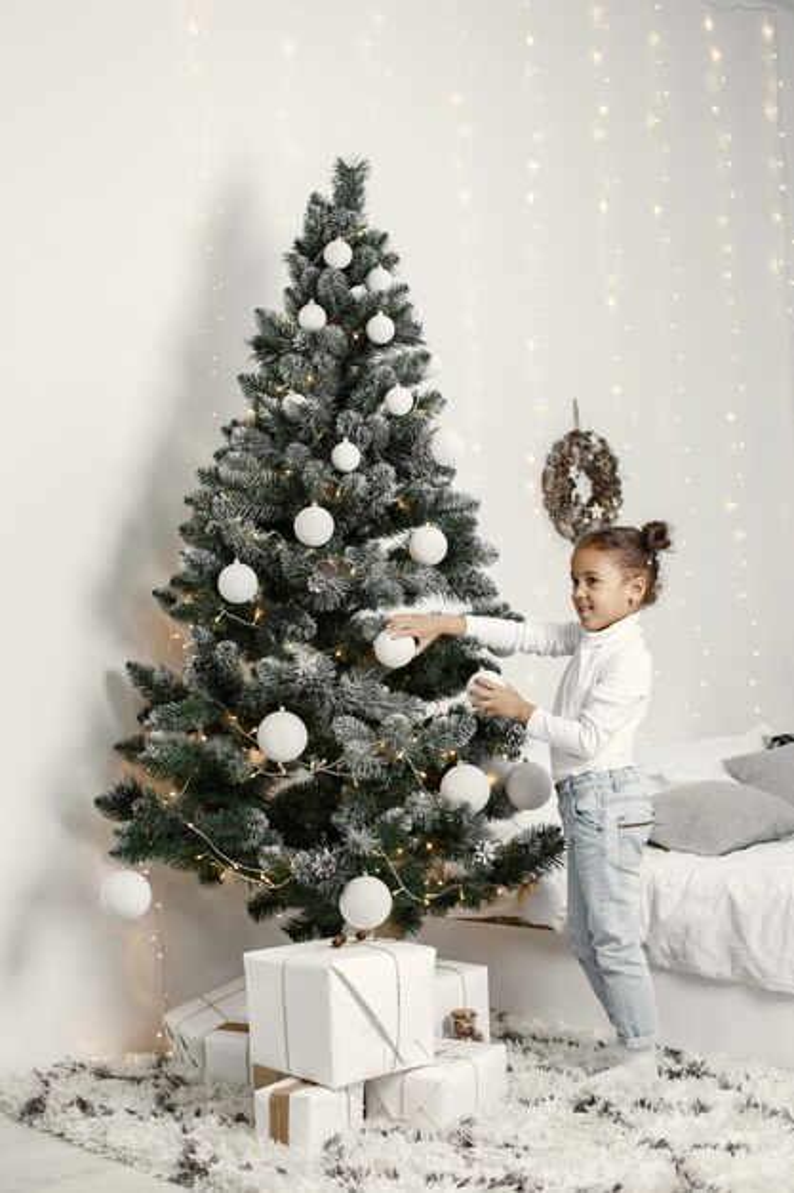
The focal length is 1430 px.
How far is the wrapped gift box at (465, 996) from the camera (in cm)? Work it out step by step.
Edges: (449, 960), (449, 1038)
True size ~ 16.1 cm
Size in the image = 1038 - 960 = 78 px
Distance from the camera = focal length * true size / size in the image = 1430 * 16.1 / 78 = 295.2 cm
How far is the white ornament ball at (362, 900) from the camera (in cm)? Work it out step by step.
Edges: (365, 875), (365, 931)
True size ~ 10.3 cm
Size in the image = 931 - 875 = 56 px
Distance from the camera = focal length * true size / size in the image = 1430 * 10.3 / 56 = 263.0 cm
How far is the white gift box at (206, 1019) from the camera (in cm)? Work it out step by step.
Edges: (166, 1041), (246, 1003)
True size ~ 18.5 cm
Size in the image = sqrt((246 - 166)**2 + (1041 - 1003)**2) = 89 px
Distance from the camera = focal length * true size / size in the image = 1430 * 18.5 / 89 = 297.2 cm
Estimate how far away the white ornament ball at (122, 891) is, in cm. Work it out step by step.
Edges: (99, 895), (152, 895)
True size ~ 10.2 cm
Size in the image = 152 - 99 = 53 px
Distance from the camera = focal length * true size / size in the image = 1430 * 10.2 / 53 = 275.2 cm
